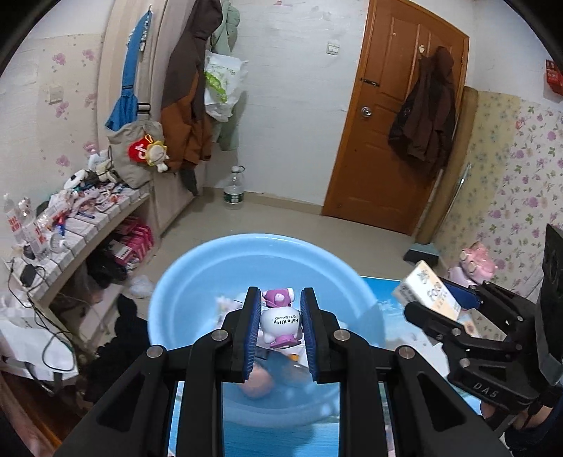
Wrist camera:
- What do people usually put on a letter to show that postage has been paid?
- A stamp
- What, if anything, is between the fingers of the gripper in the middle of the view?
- A small white and pink-purple object
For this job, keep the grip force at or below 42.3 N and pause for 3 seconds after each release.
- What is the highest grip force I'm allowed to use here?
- The grip force must not go above 42.3 N.
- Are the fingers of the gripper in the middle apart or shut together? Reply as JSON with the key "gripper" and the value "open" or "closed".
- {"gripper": "open"}
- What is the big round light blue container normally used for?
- Holding water for washing things
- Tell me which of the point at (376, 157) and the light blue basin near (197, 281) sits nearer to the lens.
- In this photo, of the point at (376, 157) and the light blue basin near (197, 281), the one closer to the camera is the light blue basin near (197, 281).
